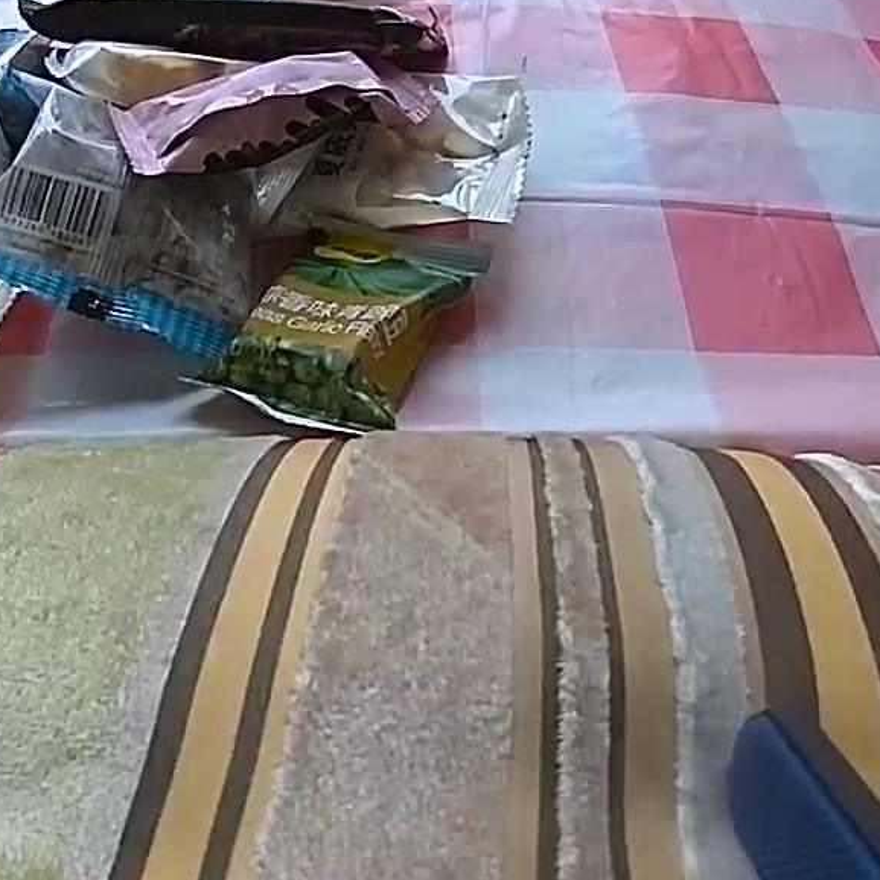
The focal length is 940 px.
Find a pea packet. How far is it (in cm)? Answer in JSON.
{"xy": [332, 341], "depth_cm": 21.0}
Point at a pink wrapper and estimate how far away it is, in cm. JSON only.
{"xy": [247, 114], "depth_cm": 22.6}
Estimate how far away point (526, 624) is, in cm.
12.1
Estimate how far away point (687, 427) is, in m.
0.211
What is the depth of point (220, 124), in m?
0.223
